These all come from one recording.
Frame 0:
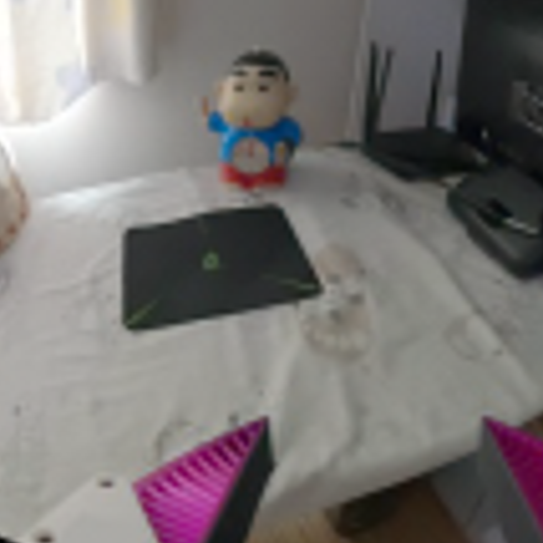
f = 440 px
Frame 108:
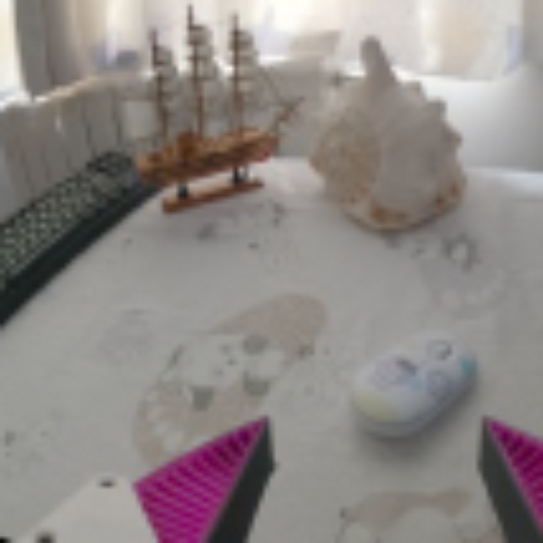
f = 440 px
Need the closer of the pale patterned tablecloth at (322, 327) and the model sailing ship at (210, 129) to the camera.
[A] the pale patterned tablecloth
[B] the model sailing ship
[A]
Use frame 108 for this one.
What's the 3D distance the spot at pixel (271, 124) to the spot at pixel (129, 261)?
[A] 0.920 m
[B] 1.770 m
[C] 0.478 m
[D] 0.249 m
[D]
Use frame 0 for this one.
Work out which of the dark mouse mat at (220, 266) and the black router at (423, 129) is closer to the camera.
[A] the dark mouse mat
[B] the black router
[A]
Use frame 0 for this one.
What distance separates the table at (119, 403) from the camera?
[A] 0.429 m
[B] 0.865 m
[A]
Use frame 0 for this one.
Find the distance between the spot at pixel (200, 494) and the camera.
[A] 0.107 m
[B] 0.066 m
[A]
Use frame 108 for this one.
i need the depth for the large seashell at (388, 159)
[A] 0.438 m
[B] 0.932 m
[A]
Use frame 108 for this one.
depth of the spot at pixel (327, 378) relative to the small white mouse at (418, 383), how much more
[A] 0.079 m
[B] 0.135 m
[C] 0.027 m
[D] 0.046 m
[D]
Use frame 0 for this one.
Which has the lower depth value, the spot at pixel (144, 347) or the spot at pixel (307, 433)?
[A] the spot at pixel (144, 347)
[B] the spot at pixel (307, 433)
[B]
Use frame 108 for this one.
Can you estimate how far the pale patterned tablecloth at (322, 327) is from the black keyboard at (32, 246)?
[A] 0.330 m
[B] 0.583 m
[A]
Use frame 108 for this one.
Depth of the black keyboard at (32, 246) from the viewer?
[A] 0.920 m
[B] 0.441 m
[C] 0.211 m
[B]
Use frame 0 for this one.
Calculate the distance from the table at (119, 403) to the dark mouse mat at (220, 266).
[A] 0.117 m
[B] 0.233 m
[B]
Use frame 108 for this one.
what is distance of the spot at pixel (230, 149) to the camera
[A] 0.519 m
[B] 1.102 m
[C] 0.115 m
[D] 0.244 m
[A]
